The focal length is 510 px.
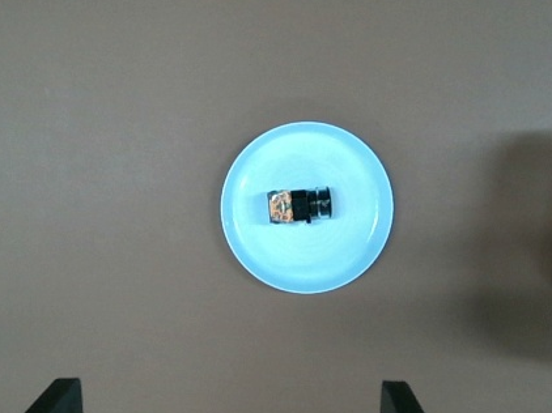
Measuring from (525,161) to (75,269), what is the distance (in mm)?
519

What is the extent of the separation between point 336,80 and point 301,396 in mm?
358

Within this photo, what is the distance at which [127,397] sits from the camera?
1.871ft

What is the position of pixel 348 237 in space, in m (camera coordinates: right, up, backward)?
(0.080, -0.034, -0.564)

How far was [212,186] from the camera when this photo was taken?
56.7 cm

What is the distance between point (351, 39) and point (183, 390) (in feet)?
1.432

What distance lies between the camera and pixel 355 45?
0.564 m

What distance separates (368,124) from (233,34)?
17.9cm

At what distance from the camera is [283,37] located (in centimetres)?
56.3

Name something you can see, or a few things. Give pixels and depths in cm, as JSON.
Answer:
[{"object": "blue plate", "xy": [298, 263], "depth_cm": 56.6}, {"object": "orange switch", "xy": [298, 208], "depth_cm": 53.3}]

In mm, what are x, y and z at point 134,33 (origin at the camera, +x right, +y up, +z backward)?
(-158, 192, -561)

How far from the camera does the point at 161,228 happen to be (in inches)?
22.32

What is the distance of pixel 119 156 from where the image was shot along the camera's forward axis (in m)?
0.564

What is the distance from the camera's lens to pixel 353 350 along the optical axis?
573 millimetres

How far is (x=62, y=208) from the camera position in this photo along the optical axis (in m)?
0.564
